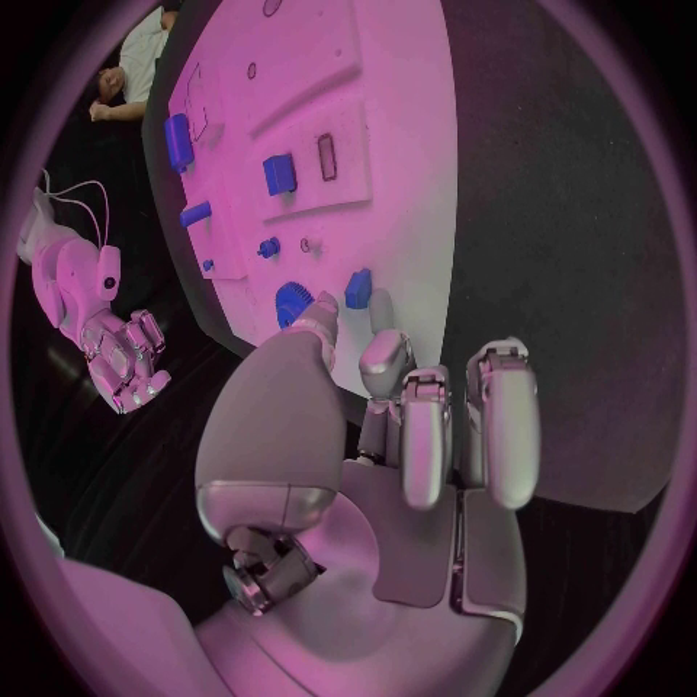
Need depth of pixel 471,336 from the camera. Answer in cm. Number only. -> 13.2
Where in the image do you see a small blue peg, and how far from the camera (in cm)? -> 359,288, 13.5 cm
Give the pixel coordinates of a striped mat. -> not in the image
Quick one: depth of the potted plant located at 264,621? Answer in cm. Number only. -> not visible
